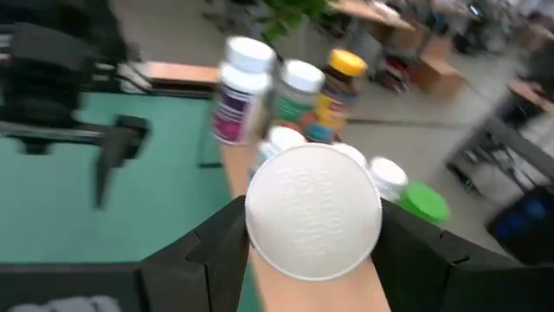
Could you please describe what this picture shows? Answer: A dark gripper is around a bottle with a white cap, with more capped bottles on a wooden surface beside a green area and a blurry, cluttered room behind.
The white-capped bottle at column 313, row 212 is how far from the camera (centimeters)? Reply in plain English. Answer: I'd say 9 cm.
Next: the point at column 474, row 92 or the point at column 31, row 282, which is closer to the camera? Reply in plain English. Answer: The nearer one is the point at column 31, row 282.
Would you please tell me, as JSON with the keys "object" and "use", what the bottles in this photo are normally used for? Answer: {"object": "bottle", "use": "holding and storing contents"}
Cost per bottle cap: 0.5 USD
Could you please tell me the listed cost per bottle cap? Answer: 0.5 USD
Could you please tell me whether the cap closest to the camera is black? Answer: No, the closest cap is white.
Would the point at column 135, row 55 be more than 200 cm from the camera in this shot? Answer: No
